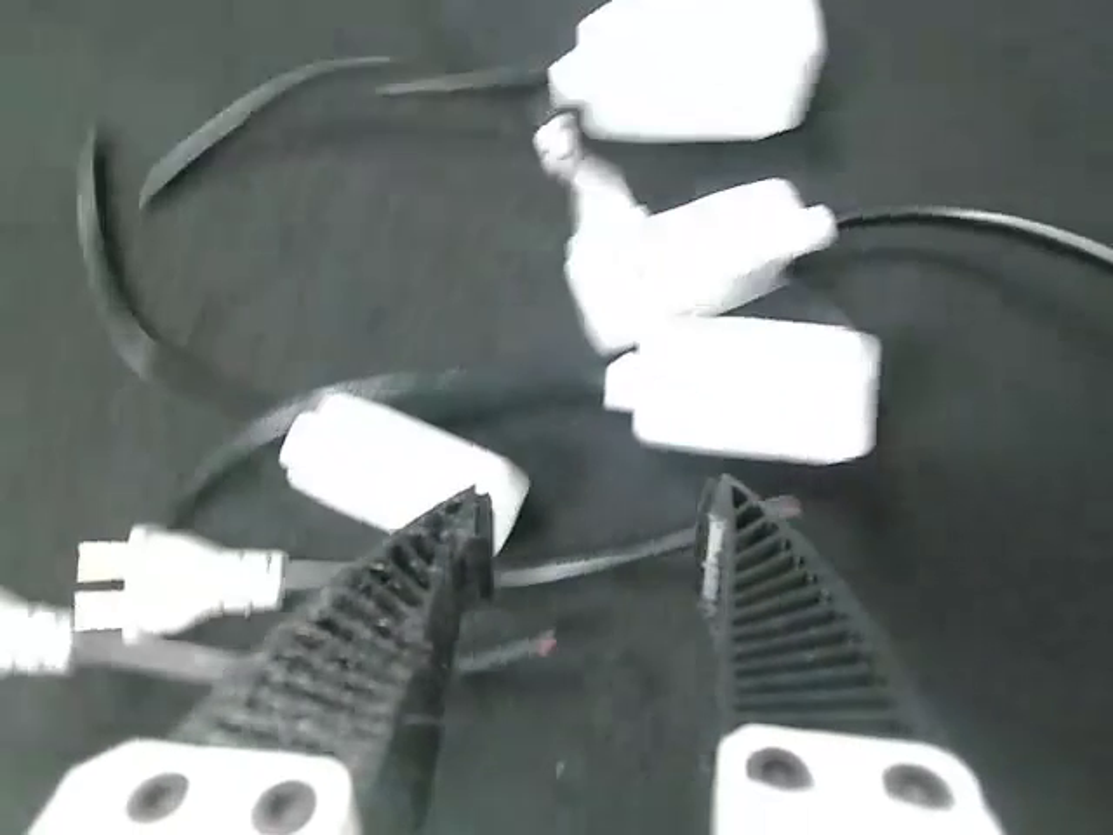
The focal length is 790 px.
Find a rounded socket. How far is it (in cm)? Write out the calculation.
Position in the image: (400, 461)
Endpoints: (379, 529), (424, 422)
Apparent span = √((424 - 379)² + (529 - 422)²) = 116 px
True span ≈ 2.7 cm
Distance = focal length · true span / apparent span = 790 · 2.7 / 116 = 18.4 cm
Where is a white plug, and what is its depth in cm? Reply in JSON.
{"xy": [174, 574], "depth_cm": 20.1}
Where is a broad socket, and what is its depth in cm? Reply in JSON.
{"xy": [750, 388], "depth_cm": 17.3}
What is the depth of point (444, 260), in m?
0.21
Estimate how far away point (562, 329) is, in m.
0.20
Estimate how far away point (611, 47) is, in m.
0.18
